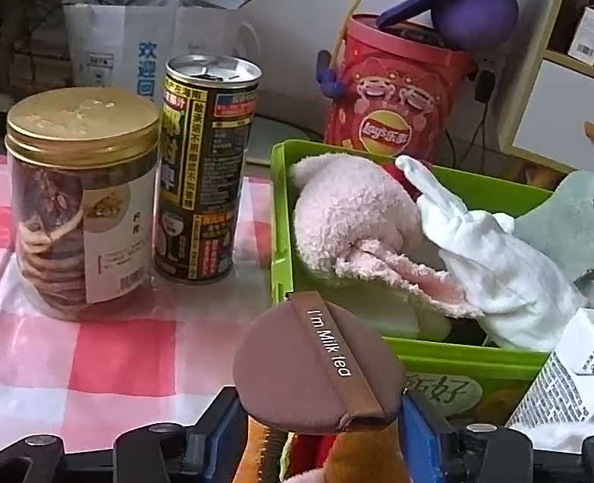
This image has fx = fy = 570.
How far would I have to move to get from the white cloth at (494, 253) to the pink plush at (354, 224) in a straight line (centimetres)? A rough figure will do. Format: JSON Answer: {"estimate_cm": 7}
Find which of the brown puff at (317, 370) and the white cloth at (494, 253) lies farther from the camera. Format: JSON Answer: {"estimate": "white cloth"}
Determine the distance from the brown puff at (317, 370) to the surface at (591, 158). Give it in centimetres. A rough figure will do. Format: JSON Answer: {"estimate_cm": 103}
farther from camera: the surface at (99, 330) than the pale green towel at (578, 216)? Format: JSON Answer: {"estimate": false}
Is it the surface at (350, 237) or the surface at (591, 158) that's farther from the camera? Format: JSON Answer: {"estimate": "surface at (591, 158)"}
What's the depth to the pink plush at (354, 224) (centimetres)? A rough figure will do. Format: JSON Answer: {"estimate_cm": 27}
